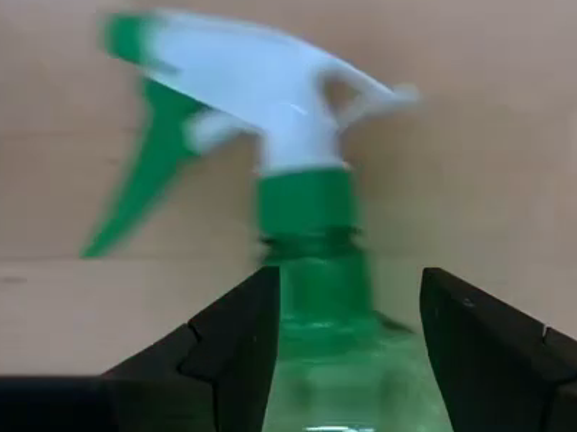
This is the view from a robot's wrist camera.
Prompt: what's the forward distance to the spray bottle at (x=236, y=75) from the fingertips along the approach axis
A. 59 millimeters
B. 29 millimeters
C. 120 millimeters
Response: B.

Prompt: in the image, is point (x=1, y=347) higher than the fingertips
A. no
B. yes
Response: A.

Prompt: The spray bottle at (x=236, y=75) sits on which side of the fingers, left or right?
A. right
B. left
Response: B.

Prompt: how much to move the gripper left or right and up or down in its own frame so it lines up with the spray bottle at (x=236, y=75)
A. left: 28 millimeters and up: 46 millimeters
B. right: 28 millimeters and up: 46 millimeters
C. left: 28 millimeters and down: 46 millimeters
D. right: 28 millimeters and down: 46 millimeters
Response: A.

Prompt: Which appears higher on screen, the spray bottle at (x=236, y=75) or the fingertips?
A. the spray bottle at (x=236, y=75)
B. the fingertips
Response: A.

